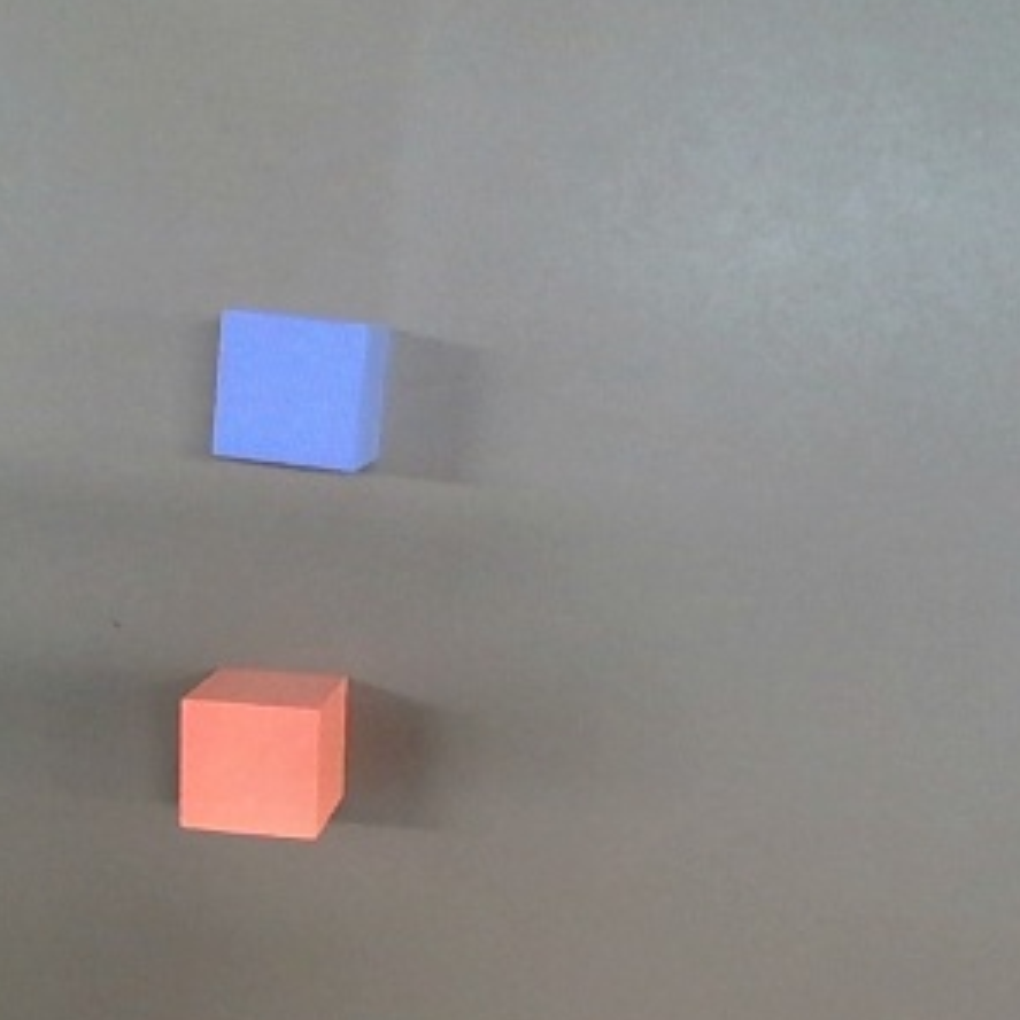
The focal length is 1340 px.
[INFO] the orange block at (263, 732) real width: 0.071 meters
[INFO] camera range to the blue block at (301, 387): 0.551 meters
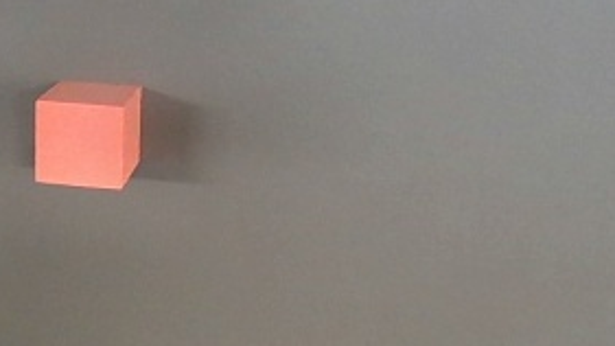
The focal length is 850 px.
[INFO] camera range to the orange block: 0.585 meters
